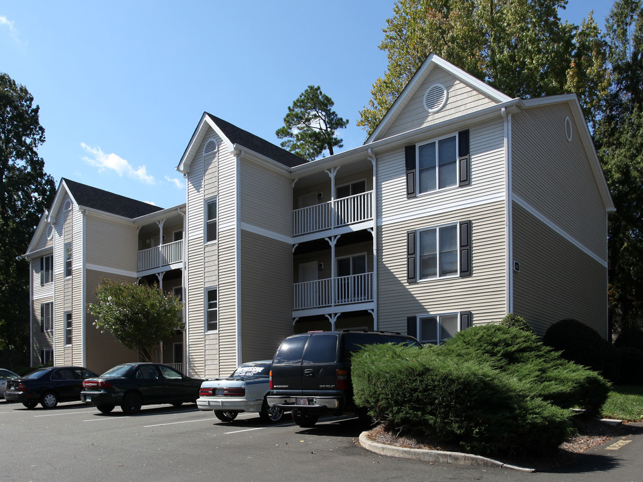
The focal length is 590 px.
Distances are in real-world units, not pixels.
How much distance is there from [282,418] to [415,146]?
10397 millimetres

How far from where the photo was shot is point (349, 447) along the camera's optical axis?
33.4 ft

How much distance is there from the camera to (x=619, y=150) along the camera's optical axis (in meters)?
30.5

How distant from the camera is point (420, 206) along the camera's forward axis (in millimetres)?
19723

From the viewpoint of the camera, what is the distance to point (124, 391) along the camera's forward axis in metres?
16.9

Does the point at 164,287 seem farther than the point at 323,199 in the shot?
Yes

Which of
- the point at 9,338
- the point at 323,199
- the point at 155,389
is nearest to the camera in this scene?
the point at 155,389

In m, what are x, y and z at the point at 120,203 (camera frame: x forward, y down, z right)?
(32.41, -2.03, -11.02)

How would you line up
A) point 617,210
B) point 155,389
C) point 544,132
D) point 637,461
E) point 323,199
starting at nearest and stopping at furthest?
point 637,461
point 155,389
point 544,132
point 323,199
point 617,210

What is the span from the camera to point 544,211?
67.2ft

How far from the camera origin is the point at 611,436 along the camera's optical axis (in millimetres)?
11153

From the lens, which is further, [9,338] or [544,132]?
[9,338]

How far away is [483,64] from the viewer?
3503 cm

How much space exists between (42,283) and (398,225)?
24.5 m

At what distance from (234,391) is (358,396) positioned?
13.9ft

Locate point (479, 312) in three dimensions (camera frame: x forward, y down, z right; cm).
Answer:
(1794, 219, 479)

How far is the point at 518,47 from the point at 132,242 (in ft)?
79.1

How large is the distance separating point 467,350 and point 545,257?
983cm

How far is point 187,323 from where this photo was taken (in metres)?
23.9

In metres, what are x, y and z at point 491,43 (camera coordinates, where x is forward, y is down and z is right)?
(34.31, -11.50, 9.86)

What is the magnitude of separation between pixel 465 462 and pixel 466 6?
32.9 metres

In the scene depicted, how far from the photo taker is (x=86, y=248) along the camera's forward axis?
2931 centimetres

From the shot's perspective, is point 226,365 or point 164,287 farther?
point 164,287
